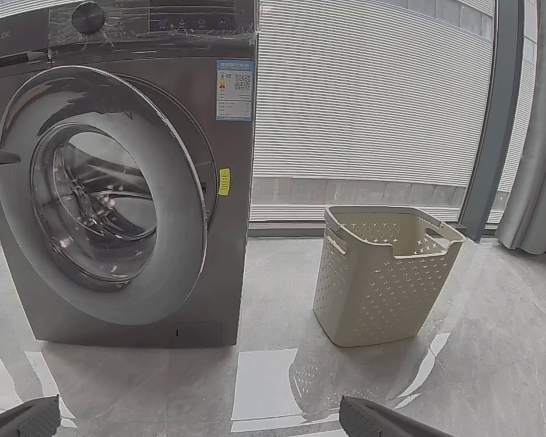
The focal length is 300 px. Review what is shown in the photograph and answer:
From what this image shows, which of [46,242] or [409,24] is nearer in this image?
[46,242]

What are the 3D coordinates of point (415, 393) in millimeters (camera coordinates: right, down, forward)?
(409, 452, 728)

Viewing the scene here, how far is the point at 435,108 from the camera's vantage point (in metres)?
1.533

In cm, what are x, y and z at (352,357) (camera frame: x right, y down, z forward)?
(24.5, 39.2, 83.2)

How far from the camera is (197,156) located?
1.861 feet

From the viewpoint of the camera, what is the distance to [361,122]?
145.1 cm

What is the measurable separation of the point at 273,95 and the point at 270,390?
1.115 m

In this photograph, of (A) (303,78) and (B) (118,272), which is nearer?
(B) (118,272)

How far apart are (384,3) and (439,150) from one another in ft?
2.688

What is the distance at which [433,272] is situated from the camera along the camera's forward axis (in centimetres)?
82.2

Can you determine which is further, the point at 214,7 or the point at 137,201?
the point at 137,201

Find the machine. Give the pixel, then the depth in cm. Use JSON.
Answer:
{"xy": [123, 187], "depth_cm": 55.7}

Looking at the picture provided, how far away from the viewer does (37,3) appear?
33.83 inches

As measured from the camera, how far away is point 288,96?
50.86 inches

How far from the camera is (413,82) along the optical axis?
56.53 inches

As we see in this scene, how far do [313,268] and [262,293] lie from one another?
0.295 meters

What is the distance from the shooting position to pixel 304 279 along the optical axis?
118.7 cm

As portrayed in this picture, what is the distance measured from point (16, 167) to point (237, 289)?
0.569 meters
